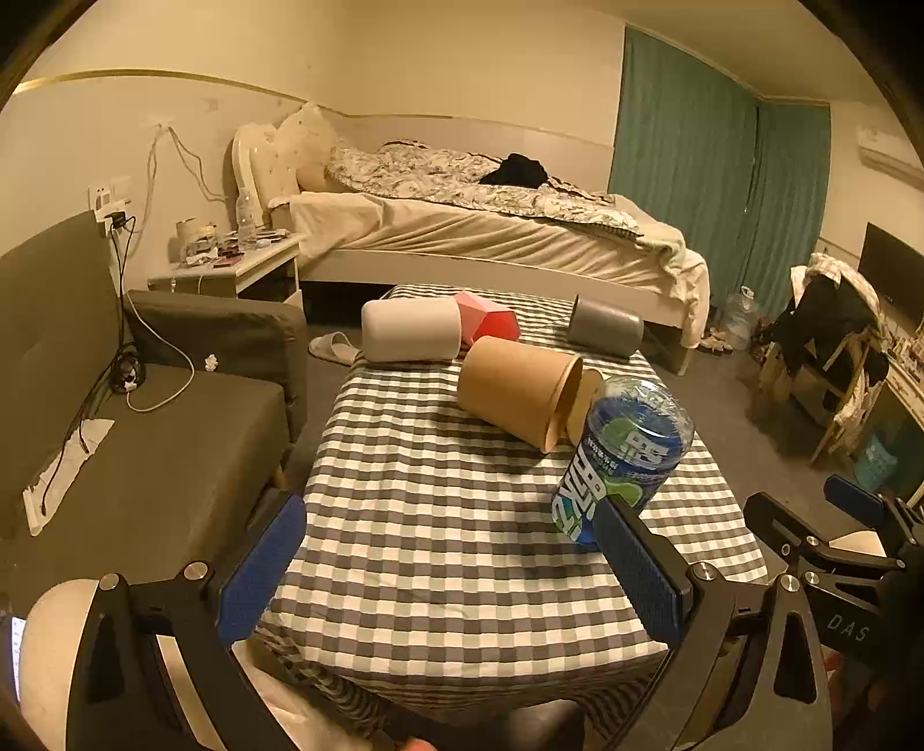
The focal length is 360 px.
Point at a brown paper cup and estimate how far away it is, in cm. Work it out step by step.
Location: (518, 387)
Edges: (503, 428), (530, 345)
Size in the image = sqrt((530 - 503)**2 + (428 - 345)**2) = 87 px
Physical size ~ 7.1 cm
Distance = focal length * physical size / size in the image = 360 * 7.1 / 87 = 29.4 cm
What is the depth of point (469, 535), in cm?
22.9
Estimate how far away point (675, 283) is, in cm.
124.5
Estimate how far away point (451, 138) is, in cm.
215.5
